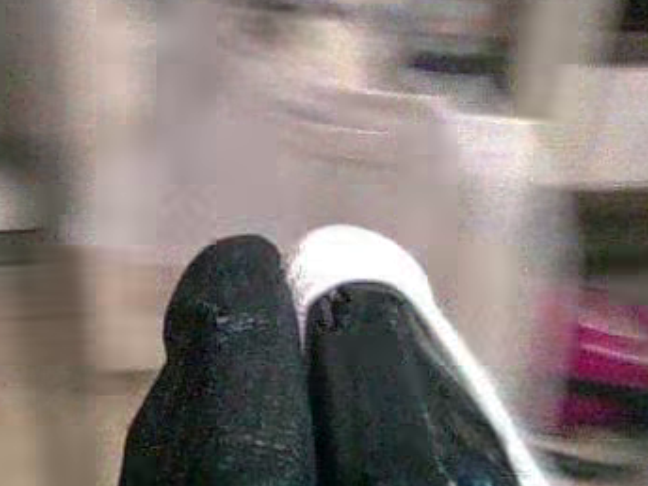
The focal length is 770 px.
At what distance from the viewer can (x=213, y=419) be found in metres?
0.06

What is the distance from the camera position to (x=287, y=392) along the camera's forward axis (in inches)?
2.60

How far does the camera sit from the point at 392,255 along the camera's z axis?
110 mm

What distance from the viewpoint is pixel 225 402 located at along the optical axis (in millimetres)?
64

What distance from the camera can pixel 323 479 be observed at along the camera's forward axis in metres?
0.07

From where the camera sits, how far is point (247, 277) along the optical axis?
0.264 ft

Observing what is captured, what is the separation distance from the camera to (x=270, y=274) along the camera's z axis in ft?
0.27
